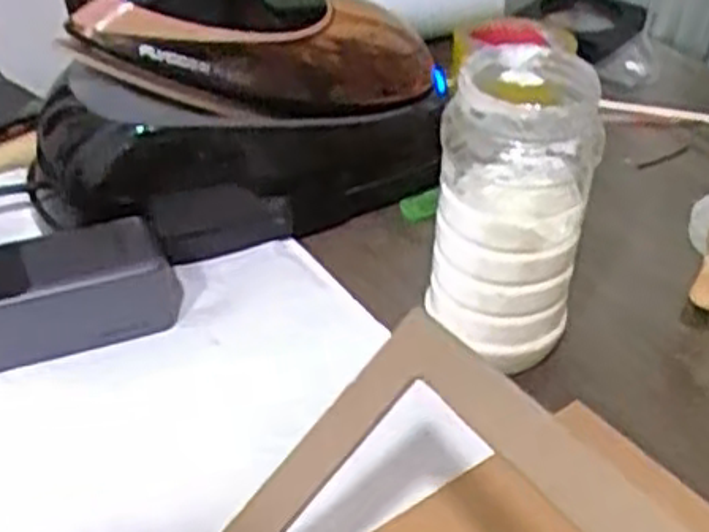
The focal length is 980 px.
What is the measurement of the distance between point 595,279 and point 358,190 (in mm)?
163

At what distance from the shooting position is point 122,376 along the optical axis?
1.839 feet

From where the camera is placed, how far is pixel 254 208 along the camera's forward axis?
24.33 inches

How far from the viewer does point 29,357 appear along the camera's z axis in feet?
1.760

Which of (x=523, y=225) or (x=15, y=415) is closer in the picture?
(x=523, y=225)

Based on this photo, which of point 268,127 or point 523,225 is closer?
point 523,225

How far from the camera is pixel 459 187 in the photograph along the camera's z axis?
19.48 inches

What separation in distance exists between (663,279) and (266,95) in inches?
10.76

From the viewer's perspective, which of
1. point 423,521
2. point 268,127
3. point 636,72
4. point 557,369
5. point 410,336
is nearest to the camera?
point 410,336

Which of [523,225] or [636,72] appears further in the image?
[636,72]

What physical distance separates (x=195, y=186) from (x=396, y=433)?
0.740 ft

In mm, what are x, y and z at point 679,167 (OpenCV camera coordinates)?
(239, -73, 715)

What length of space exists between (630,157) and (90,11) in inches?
14.93

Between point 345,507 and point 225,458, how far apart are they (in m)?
0.136

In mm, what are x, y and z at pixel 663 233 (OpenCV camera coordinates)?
(207, -22, 651)

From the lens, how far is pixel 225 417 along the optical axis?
0.576m

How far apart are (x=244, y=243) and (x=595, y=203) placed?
0.230m

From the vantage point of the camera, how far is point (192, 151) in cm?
59.2

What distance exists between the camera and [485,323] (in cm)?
51.8

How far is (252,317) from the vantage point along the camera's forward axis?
58.2cm

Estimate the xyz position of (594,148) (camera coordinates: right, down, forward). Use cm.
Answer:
(11.5, -5.6, 46.6)

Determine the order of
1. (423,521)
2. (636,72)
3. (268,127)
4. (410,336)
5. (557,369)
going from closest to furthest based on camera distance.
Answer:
(410,336), (423,521), (557,369), (268,127), (636,72)

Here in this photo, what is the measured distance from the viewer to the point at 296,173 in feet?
2.089
